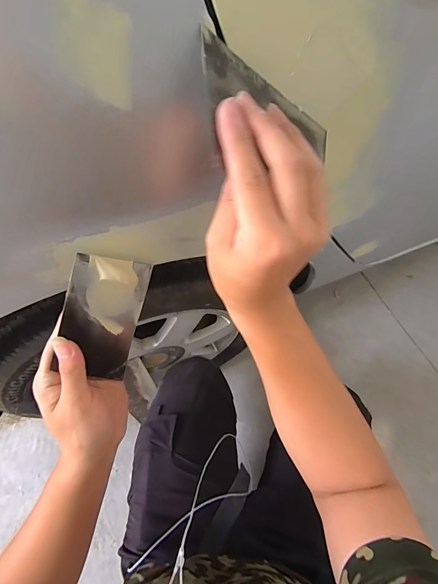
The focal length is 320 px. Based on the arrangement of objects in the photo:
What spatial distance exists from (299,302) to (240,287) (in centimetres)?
84.1

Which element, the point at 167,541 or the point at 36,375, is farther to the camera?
the point at 167,541

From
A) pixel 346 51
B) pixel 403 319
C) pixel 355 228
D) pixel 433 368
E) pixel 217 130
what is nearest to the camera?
pixel 217 130

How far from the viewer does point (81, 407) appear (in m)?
0.27

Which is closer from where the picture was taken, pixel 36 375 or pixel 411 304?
pixel 36 375

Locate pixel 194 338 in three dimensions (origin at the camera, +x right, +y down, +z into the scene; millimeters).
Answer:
(-52, 97, 660)

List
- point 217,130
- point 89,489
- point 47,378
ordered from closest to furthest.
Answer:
point 217,130 < point 47,378 < point 89,489

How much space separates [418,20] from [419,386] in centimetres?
91.1

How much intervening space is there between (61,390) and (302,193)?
0.25m

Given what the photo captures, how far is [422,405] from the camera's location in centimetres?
88.3

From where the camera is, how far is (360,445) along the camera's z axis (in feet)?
1.00

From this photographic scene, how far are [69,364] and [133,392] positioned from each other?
479mm

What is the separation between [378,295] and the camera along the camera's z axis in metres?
1.05

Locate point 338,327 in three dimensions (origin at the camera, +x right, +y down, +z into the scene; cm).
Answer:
(37.6, 11.2, 99.8)

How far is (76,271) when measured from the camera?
263 mm

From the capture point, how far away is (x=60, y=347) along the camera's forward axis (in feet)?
0.89

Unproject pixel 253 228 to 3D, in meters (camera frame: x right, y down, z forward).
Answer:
(0.022, -0.040, 0.197)

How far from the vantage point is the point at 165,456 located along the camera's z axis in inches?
22.04

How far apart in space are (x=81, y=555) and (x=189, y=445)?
0.24 metres

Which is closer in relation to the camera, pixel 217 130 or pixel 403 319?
pixel 217 130

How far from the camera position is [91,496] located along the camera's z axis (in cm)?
32.2

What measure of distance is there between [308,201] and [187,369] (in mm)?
562

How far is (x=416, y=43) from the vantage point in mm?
241
